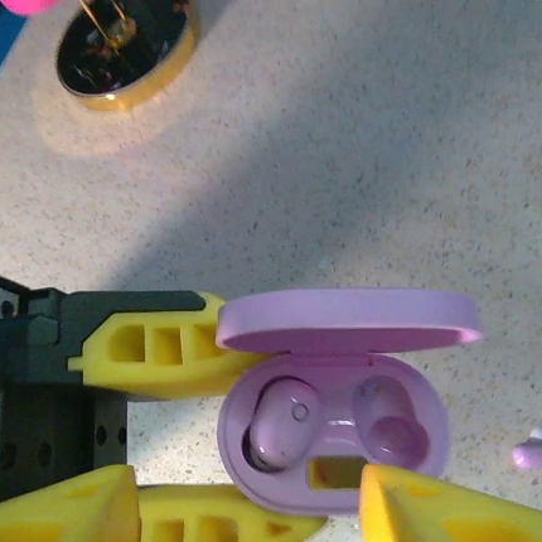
**Question:** If you scatter-plot the objects' pixel coordinates on matplotlib's default y-up axes without inverting them, which of the lid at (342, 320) or the earbud at (285, 421) is plotted higher?
**Answer:** the earbud

**Question:** Once the picture is rotated 180 degrees, which would have the smaller top-origin y pixel value, the lid or the earbud at (285, 421)?
**Answer:** the earbud

